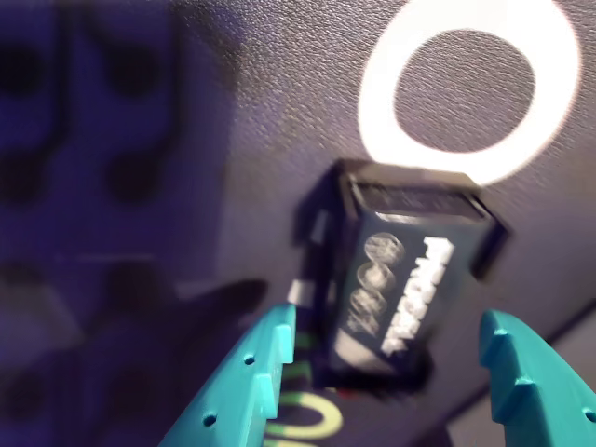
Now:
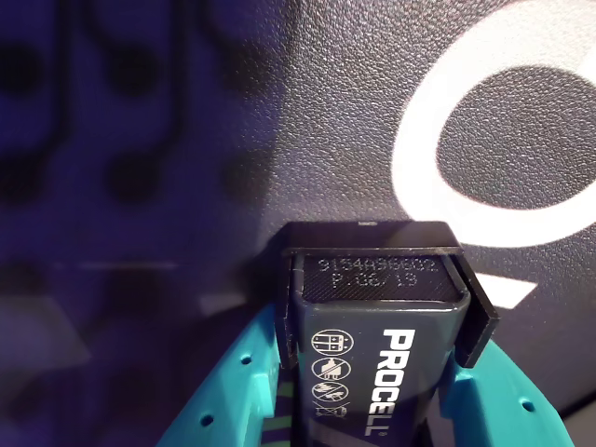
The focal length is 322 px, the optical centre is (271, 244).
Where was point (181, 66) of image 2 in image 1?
moved
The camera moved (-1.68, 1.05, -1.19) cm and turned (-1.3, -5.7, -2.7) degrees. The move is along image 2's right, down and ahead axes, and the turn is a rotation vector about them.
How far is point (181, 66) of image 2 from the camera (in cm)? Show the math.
Same point in image 1: it moved, so can't triangulate
Estimated depth ≈ 8.6 cm
